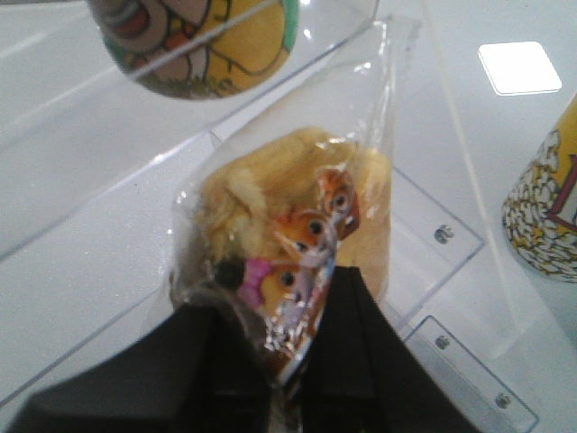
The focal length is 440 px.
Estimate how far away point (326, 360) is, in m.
0.079
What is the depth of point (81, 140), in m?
0.380
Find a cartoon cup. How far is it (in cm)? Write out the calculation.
Position in the image: (187, 49)
Edge pixels: (108, 49), (290, 49)
Size in the image = 290 - 108 = 182 px
Real size ≈ 5.4 cm
Depth = focal length · real size / size in the image = 440 · 5.4 / 182 = 13.1 cm
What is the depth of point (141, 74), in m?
0.131
